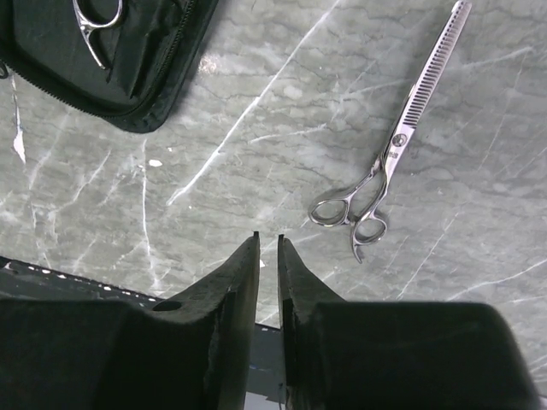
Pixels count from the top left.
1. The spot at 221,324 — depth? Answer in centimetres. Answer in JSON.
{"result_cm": 6.7}
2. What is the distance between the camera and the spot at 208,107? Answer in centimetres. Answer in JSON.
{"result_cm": 19.1}
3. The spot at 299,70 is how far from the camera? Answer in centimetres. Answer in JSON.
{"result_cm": 17.7}
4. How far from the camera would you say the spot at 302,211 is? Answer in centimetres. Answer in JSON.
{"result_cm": 22.9}
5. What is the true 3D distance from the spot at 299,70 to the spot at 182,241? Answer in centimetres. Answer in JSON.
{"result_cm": 14.9}
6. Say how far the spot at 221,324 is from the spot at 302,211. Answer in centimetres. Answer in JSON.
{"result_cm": 16.6}
